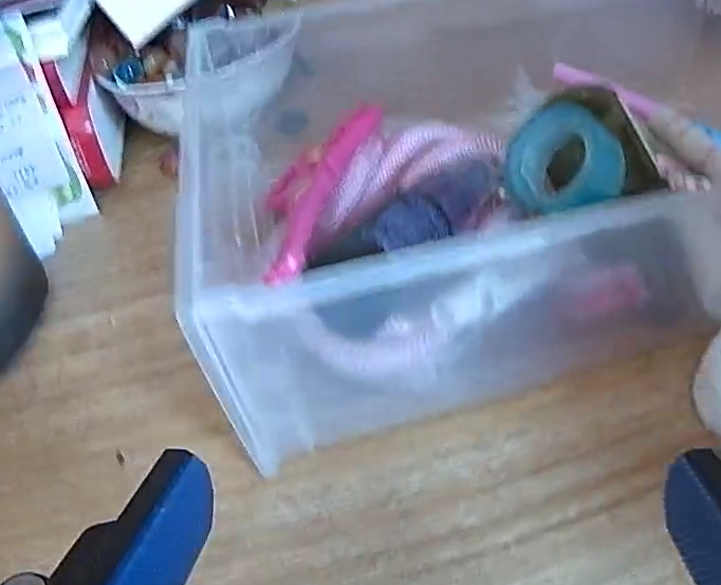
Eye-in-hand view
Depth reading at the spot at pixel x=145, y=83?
0.283 m
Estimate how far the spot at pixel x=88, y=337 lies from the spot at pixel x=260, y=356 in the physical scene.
0.124 m
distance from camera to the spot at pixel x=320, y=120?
0.297 m
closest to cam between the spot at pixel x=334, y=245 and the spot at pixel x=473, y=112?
The spot at pixel x=334, y=245
